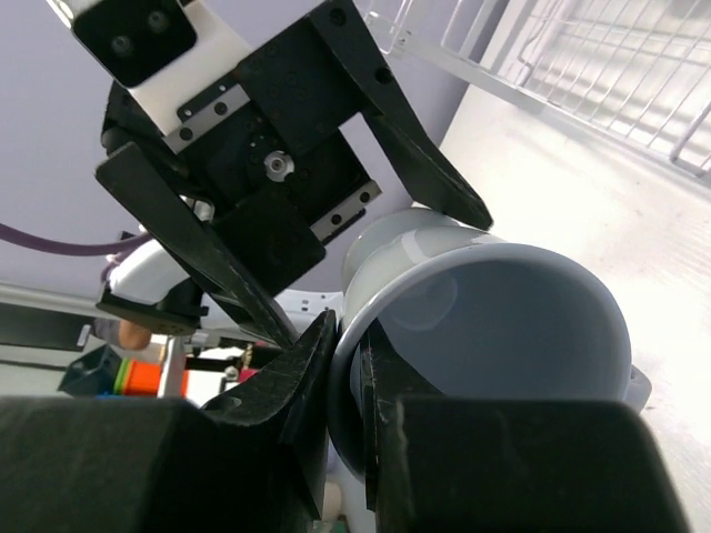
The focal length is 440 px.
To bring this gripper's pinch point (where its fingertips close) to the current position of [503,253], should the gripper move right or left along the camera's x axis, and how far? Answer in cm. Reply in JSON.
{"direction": "right", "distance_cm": 4.2}

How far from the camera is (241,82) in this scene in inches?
7.75

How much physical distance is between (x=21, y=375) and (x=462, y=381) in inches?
123.58

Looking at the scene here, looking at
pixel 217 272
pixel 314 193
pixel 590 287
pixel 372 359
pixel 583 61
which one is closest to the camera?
pixel 372 359

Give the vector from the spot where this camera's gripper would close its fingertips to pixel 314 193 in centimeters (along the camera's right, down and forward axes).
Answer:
(-2.2, -5.7, 8.8)

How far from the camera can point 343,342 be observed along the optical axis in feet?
0.369

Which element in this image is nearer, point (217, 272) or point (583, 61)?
point (217, 272)

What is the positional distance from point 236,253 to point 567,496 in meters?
0.206

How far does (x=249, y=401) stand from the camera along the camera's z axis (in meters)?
0.073

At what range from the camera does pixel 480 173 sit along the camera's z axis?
66.5cm

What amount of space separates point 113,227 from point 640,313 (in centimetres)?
79.5

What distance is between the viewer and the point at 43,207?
2.373 ft

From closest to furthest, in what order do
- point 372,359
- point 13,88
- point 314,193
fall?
1. point 372,359
2. point 314,193
3. point 13,88

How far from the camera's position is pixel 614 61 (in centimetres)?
47.7

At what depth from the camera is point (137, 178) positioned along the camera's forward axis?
0.179 meters

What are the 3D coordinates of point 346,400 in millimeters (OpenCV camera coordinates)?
(-3, 23, 74)

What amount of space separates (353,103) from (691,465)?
1.187 ft

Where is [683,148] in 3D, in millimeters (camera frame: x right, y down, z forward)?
(287, -104, 387)

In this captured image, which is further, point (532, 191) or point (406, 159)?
point (532, 191)

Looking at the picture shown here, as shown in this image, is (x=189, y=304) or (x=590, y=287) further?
(x=189, y=304)

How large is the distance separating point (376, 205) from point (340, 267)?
0.155m

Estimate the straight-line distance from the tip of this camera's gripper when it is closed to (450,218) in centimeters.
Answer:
7.3

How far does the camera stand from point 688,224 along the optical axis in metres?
0.369

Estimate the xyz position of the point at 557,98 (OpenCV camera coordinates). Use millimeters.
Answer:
(244, -210, 547)

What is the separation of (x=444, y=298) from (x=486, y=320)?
0.022 meters

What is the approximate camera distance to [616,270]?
42.1 cm

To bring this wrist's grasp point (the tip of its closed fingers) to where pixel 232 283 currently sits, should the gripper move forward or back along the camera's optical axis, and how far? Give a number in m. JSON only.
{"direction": "forward", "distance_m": 0.023}
